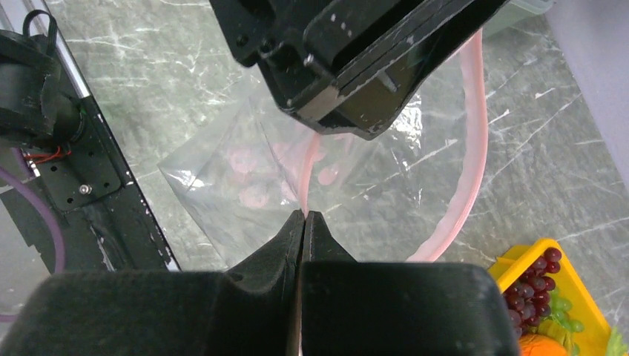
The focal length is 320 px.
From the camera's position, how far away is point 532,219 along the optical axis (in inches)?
20.34

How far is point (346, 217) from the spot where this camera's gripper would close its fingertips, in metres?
0.301

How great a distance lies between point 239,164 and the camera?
413 millimetres

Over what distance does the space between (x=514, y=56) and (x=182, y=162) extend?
54.8 centimetres

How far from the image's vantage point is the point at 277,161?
1.383 ft

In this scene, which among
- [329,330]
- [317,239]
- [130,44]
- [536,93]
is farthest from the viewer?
[536,93]

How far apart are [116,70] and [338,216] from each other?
33.7 centimetres

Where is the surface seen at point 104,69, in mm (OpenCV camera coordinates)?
(-264, -132, 391)

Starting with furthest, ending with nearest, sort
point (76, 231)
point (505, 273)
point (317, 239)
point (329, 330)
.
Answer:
point (505, 273)
point (76, 231)
point (317, 239)
point (329, 330)

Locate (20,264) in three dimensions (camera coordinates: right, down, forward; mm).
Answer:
(-330, 97, 350)

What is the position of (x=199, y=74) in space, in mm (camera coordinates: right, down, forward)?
(-157, -132, 416)

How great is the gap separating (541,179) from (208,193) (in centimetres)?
52.2

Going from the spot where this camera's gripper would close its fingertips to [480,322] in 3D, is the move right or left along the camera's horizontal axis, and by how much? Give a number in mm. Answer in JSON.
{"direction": "right", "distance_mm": 21}

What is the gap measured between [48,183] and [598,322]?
736 mm

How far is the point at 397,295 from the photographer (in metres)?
0.032

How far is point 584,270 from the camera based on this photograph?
53.2 centimetres

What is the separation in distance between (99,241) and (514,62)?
0.661 meters

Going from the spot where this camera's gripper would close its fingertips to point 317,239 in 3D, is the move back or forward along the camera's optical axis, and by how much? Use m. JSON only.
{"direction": "back", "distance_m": 0.046}

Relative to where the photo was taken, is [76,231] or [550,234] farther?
[550,234]

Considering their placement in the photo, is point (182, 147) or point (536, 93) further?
point (536, 93)

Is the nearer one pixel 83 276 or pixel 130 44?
pixel 83 276

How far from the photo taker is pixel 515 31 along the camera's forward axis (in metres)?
0.542

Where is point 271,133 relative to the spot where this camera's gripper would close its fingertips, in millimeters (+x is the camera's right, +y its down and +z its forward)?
(-58, -76, 276)

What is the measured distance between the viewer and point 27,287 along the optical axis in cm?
35.0

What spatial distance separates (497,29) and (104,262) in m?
0.617

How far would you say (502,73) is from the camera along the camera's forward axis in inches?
20.81

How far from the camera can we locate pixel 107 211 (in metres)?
0.377
